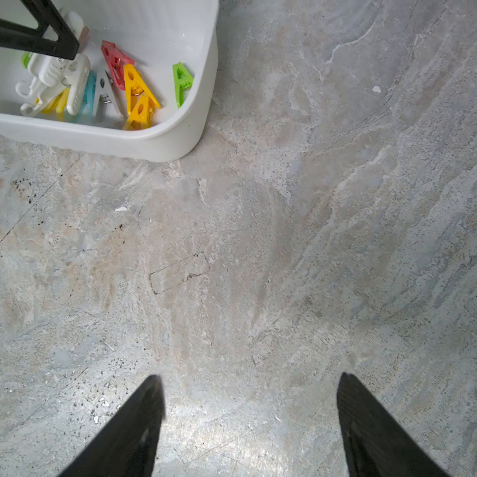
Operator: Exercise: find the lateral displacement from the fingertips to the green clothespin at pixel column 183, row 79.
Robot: 0.065 m to the left
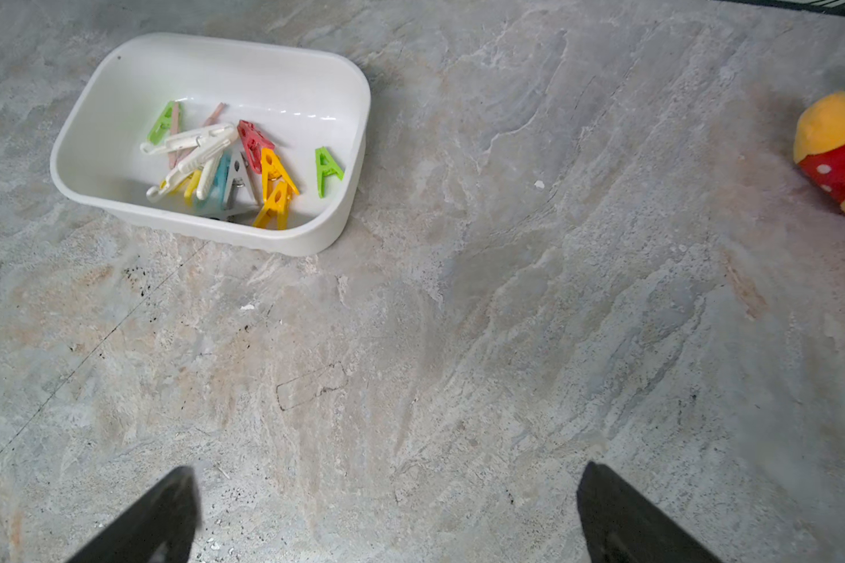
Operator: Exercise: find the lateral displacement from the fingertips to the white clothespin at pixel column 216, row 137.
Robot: 0.160 m to the left
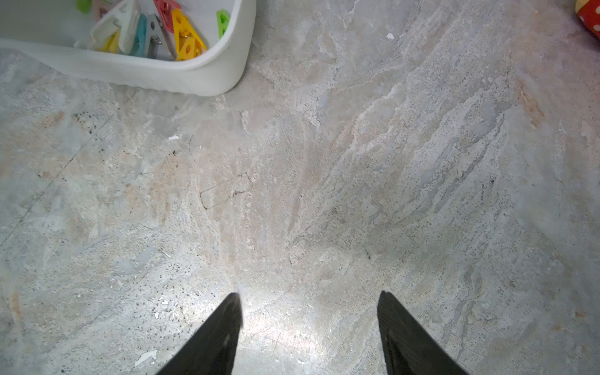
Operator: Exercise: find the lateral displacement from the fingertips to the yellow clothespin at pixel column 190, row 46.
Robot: 0.133 m to the left
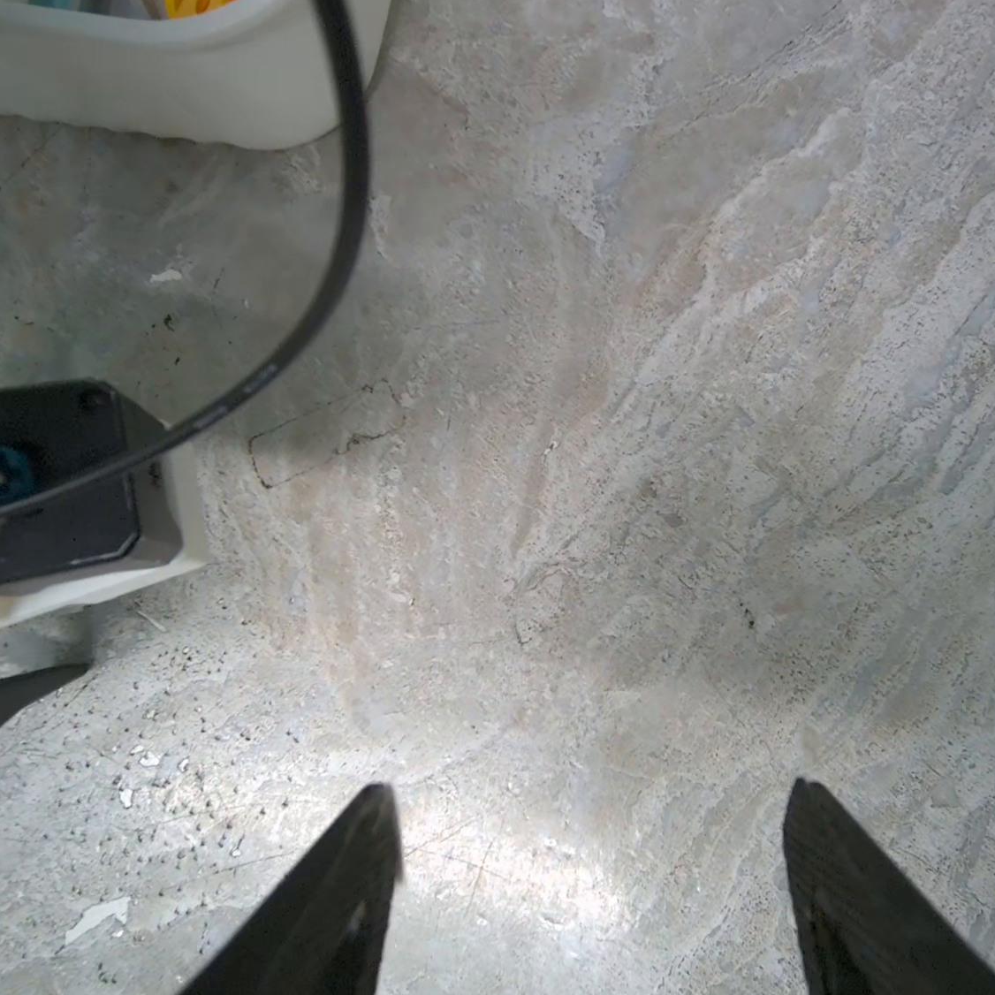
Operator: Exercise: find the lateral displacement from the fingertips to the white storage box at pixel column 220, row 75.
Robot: 0.109 m to the left
